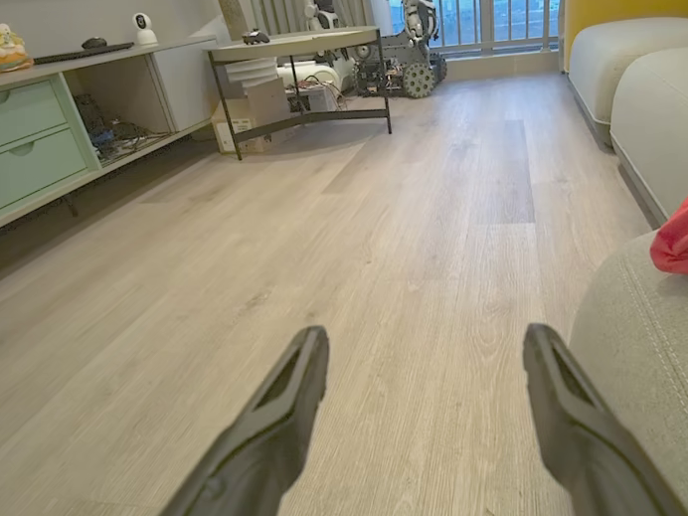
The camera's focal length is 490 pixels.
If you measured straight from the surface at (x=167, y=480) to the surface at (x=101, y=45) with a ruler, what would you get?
around 2079 mm
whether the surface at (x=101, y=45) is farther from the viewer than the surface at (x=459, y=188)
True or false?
true
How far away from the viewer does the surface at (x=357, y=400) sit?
around 841 mm
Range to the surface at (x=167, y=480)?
around 777 mm
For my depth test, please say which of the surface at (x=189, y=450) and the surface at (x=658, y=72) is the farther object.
the surface at (x=658, y=72)
